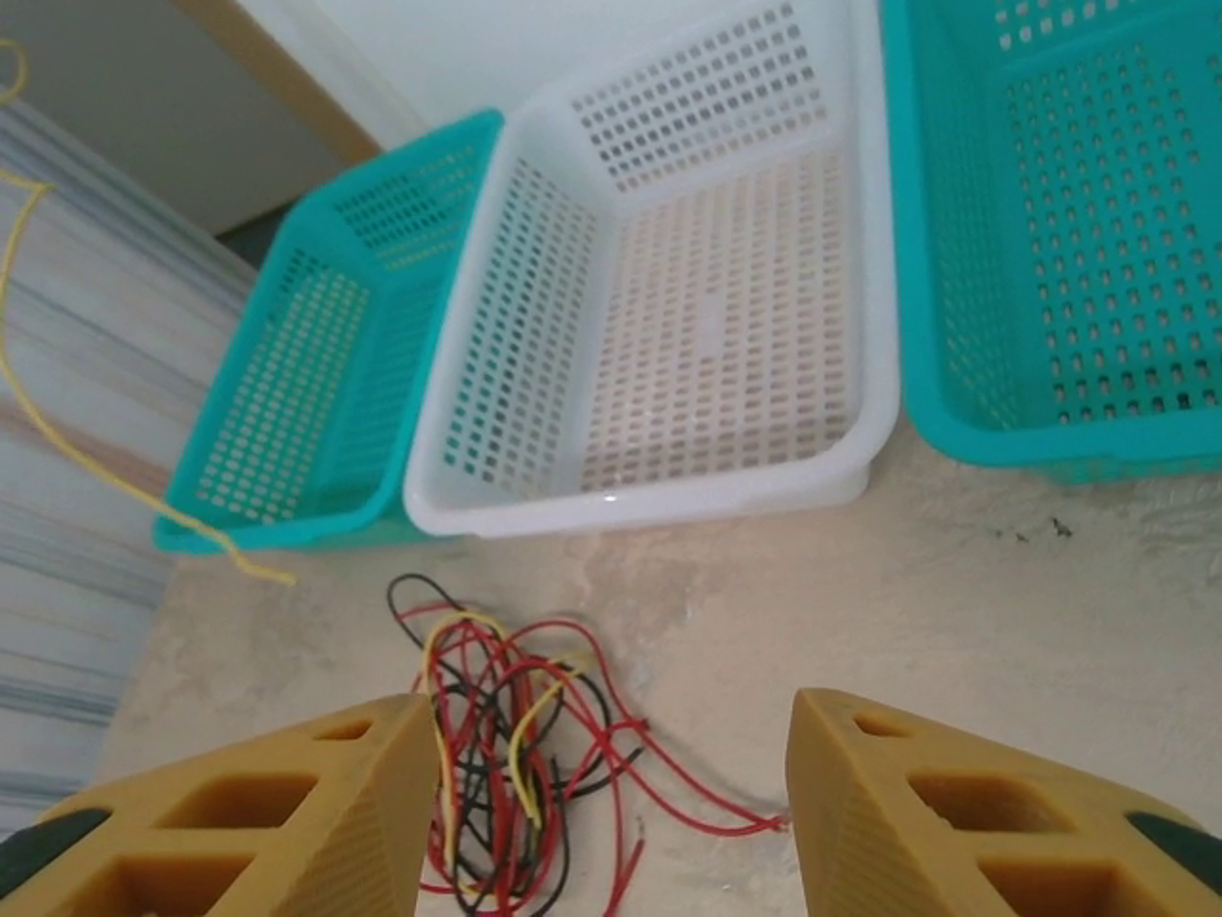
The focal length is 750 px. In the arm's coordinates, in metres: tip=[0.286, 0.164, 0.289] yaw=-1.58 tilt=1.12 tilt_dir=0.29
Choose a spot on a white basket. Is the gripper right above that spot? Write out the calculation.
White basket: pixel (669, 344)
Spot straight below the gripper: (983, 871)
Offset right in the picture: about -0.116 m
Offset up in the picture: about 0.309 m
Picture right, in the arm's axes = (cos(yaw), sin(yaw)) = (cos(-1.58), sin(-1.58)) = (-0.009, -1.000)
Picture up, in the arm's axes = (-sin(yaw), cos(yaw)) = (1.000, -0.009)
Move = offset right * picture right + offset up * picture up = -0.116 * (-0.009, -1.000) + 0.309 * (1.000, -0.009) = (0.310, 0.113) m
New position = tip + move = (0.286, 0.164) + (0.310, 0.113) = (0.596, 0.277) m
Distance to move = sqrt(0.310^2 + 0.113^2) = 0.330 m
Lined up (within 0.02 m)? 0.330 >= 0.02, so no
